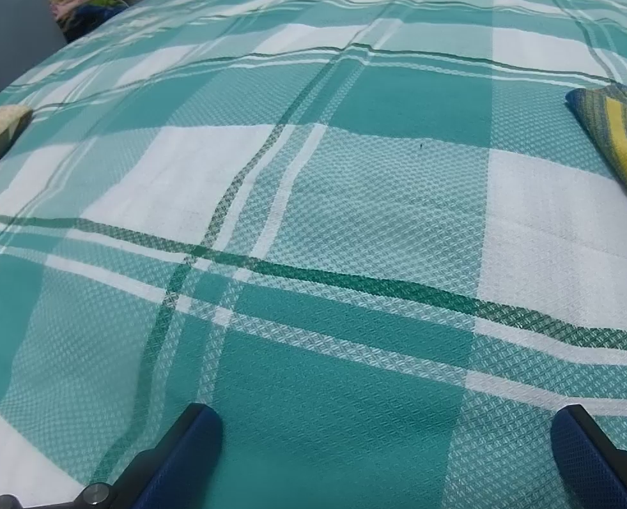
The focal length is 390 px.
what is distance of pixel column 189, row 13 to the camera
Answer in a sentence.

Relative to the camera, pixel column 189, row 13 sits at a depth of 19.2 in.

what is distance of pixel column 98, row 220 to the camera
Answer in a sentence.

Relative to the camera, pixel column 98, row 220 sits at a depth of 6.3 in.

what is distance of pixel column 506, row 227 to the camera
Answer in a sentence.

Relative to the camera, pixel column 506, row 227 sits at a depth of 4.4 in.

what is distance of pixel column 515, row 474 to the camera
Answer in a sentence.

Relative to the camera, pixel column 515, row 474 sits at a depth of 2.8 in.

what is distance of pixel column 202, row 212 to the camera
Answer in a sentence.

Relative to the camera, pixel column 202, row 212 sits at a depth of 5.7 in.

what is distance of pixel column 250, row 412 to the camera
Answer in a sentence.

Relative to the camera, pixel column 250, row 412 sits at a depth of 3.7 in.

